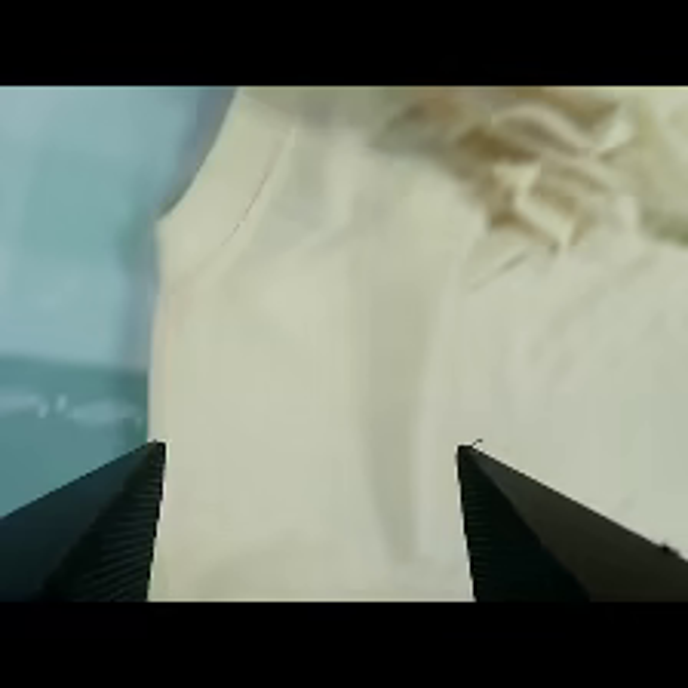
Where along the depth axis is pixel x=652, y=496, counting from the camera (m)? Estimated at 0.485 meters.
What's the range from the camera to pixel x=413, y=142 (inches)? Somewhere near 12.3 inches.
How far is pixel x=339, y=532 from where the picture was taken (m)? 0.346 meters, roughly.
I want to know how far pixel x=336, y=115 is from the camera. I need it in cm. 29.0 centimeters or so.
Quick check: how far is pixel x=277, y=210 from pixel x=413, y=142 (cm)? I get 7.0 centimeters.
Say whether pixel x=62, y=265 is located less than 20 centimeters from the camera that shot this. No.
